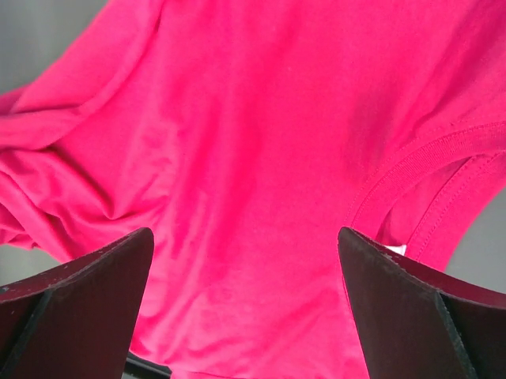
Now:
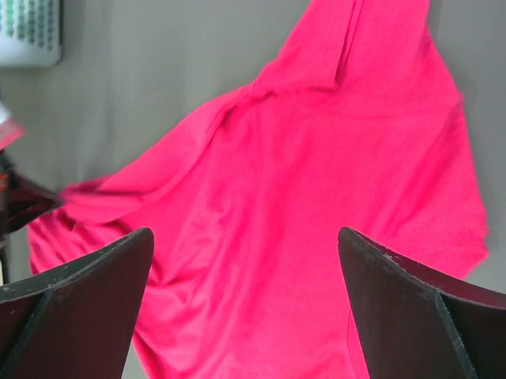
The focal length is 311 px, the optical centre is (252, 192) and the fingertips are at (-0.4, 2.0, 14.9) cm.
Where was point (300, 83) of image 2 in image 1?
out of view
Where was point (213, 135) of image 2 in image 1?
[160, 9]
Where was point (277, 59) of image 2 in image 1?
out of view
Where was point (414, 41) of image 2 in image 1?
out of view
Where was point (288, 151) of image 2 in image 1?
[268, 27]
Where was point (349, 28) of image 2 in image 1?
out of view
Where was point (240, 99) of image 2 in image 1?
out of view
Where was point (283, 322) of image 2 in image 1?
[263, 257]
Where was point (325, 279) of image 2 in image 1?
[316, 203]
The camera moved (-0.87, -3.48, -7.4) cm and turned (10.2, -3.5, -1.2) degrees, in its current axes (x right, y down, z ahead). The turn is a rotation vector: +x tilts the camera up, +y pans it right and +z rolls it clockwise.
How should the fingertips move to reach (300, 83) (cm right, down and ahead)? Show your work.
Same point in image 1: out of view, so can't triangulate
Estimated depth: about 28.1 cm
Right of the camera = (x - centre x) * depth / focal length = (300 - 252) * 28.1 / 311 = 4.3 cm
Down from the camera = (y - centre y) * depth / focal length = (83 - 192) * 28.1 / 311 = -9.8 cm
Offset = (right, down, depth) - fingertips = (4.3, -9.8, 28.1) - (-0.4, 2.0, 14.9) = (4.7, -11.8, 13.2) cm
If I closed now, would that point be between the fingertips? no
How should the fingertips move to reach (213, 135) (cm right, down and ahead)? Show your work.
Same point in image 1: (160, 9)
Lens distortion: small
Without the rotation = (160, 9) rotated by (-10.2, 3.5, 1.2) degrees = (190, 78)
Shift in y = 78 - 135 = -57 px
Pixels from centre = 78 - 192 = -114 px
Depth = (focal length * move down - pixels from centre * move ahead) / shift = (311 * (-3.48) - (-114) * (-7.4)) / (-57) = (-1082.28 - 843.6) / (-57) = -1925.88 / (-57) = 33.8 cm
Right of the camera = (x - centre x) * depth / focal length = (213 - 252) * 33.8 / 311 = -4.2 cm
Down from the camera = (y - centre y) * depth / focal length = (135 - 192) * 33.8 / 311 = -6.2 cm
Offset = (right, down, depth) - fingertips = (-4.2, -6.2, 33.8) - (-0.4, 2.0, 14.9) = (-3.8, -8.2, 18.9) cm
If I closed now, would that point be between the fingertips? no
